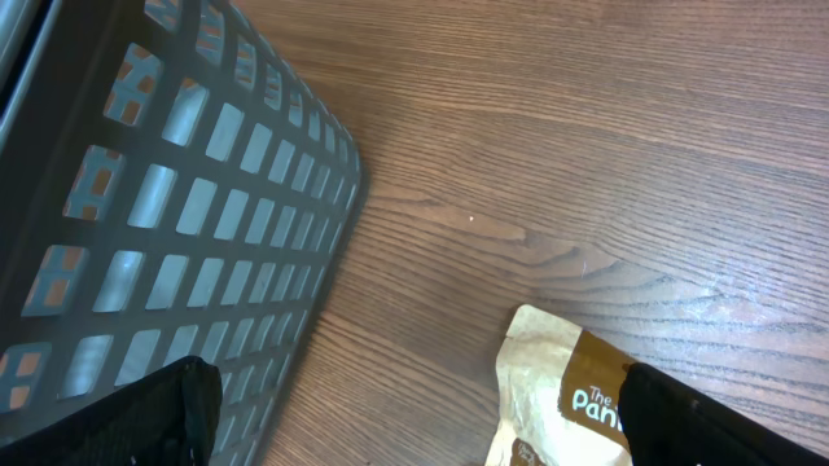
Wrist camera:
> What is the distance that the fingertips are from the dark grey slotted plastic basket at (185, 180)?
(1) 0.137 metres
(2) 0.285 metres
(1) 0.137 metres
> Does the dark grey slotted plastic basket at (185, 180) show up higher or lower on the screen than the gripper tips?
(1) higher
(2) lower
(1) higher
